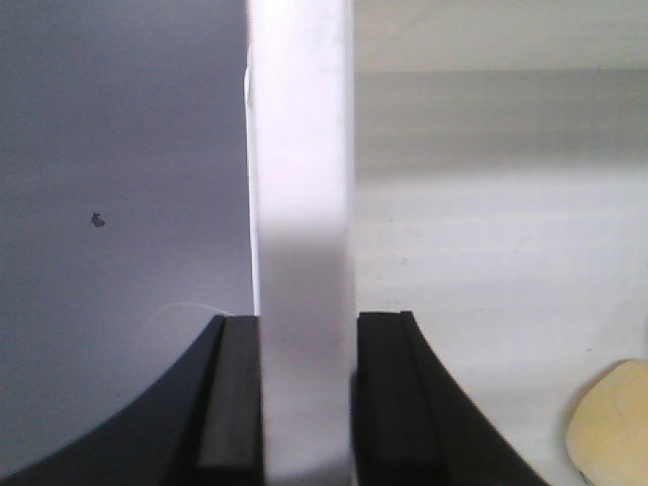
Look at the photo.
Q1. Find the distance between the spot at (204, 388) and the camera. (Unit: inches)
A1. 3.4 inches

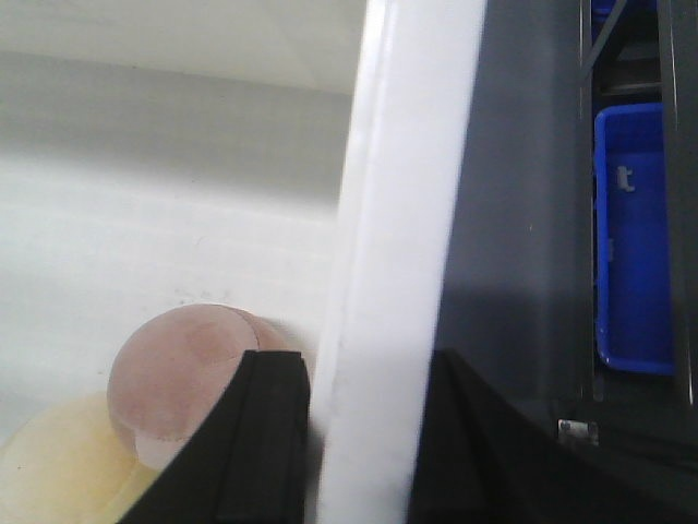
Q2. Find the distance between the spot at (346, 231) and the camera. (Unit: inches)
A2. 3.5 inches

